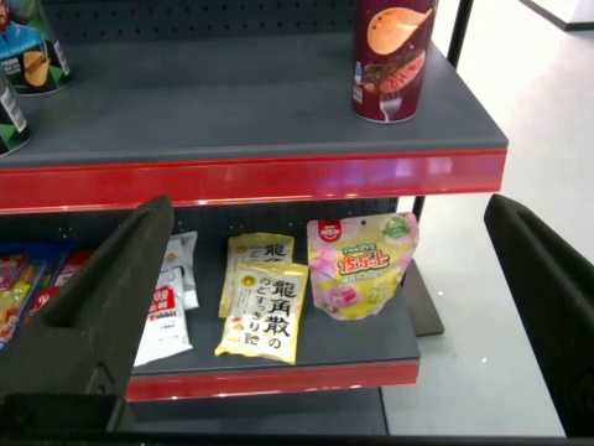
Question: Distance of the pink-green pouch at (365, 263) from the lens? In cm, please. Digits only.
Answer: 67.7

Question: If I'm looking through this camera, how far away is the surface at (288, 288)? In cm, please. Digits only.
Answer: 76.6

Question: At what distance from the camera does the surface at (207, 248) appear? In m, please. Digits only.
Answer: 0.851

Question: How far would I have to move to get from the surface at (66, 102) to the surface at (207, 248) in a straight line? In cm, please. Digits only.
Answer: 46.0

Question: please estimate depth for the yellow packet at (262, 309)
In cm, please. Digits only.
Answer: 73.0

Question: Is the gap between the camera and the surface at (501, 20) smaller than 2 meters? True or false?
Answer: False.

